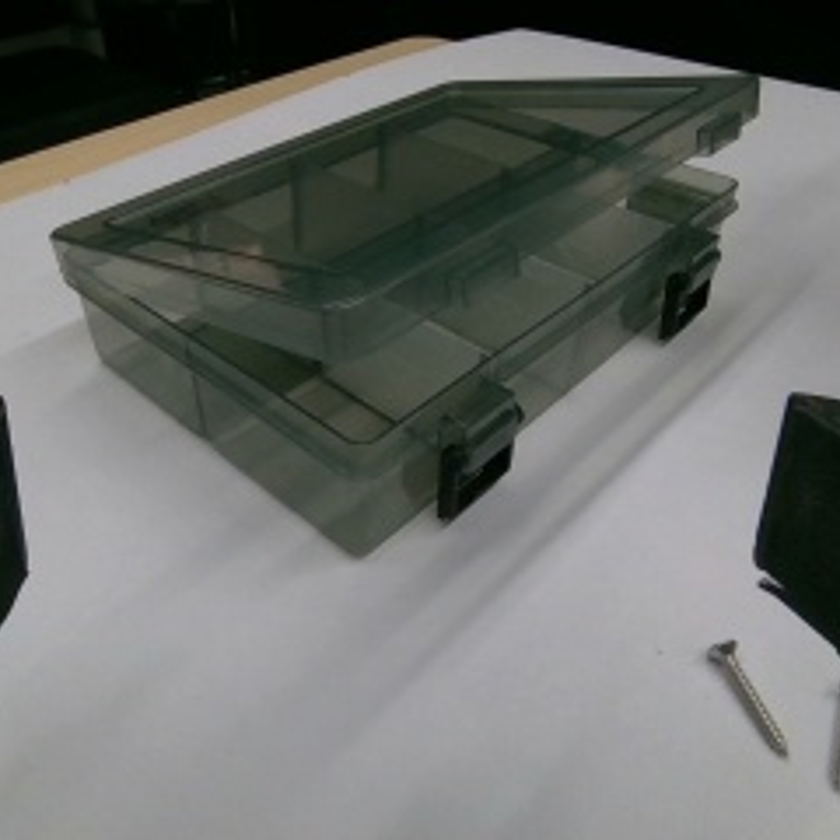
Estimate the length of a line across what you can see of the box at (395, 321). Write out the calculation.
True span ≈ 20.5 cm
Edges: (162, 408), (734, 197)
Span in pixels = √((734 − 162)² + (408 − 197)²) = 610 px
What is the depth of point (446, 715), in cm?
16.1
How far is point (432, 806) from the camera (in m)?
0.15
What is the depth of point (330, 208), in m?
0.28
